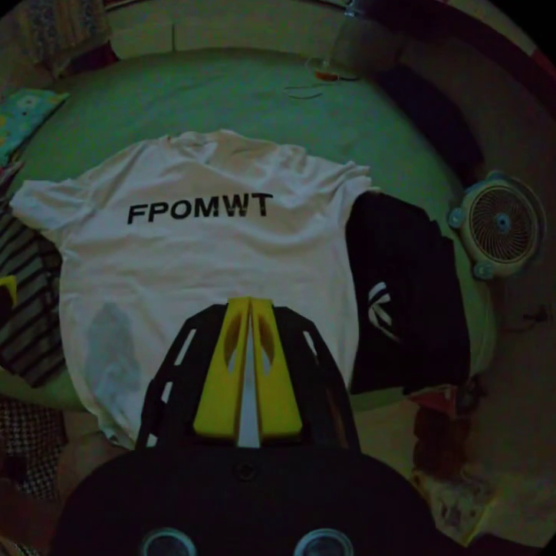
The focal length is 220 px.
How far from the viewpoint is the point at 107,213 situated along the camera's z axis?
1.381ft

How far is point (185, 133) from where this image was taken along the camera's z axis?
0.53 meters

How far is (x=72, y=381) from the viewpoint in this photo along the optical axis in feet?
1.00

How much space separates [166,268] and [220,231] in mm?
141

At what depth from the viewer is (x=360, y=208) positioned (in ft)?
1.53

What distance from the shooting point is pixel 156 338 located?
0.37 metres

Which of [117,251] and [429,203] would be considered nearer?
[117,251]

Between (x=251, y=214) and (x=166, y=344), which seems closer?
(x=166, y=344)

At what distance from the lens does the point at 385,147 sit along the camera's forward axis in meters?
0.76

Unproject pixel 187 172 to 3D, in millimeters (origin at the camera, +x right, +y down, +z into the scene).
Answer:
(-213, -266, 470)

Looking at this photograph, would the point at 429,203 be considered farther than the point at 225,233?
Yes

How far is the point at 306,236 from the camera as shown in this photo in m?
0.48

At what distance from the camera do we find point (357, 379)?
42.8 cm

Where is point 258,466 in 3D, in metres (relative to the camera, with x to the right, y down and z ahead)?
(-0.004, 0.046, 0.040)

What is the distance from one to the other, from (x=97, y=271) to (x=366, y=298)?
0.60 meters

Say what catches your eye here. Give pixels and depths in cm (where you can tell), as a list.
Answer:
- black garment [404,294]: 40.6 cm
- small fan [501,225]

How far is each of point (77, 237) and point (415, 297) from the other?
2.608 ft

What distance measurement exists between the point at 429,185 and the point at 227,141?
787 mm
